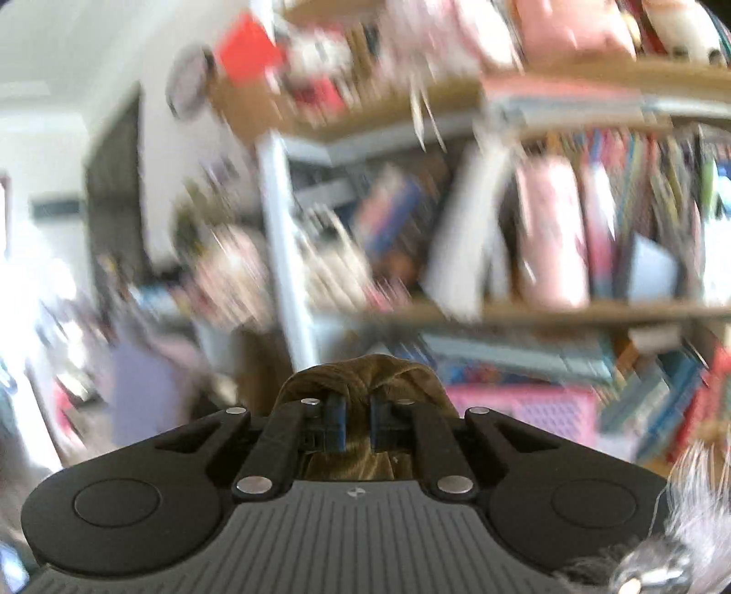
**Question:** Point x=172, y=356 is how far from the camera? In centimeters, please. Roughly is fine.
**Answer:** about 66 centimeters

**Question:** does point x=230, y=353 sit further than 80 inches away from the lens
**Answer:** no

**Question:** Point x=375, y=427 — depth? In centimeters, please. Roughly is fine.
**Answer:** about 9 centimeters

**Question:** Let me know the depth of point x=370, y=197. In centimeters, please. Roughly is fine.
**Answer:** about 49 centimeters

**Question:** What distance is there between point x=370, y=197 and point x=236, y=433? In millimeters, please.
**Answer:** about 462 millimeters

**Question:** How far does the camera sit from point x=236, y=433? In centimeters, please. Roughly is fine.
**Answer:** about 8 centimeters

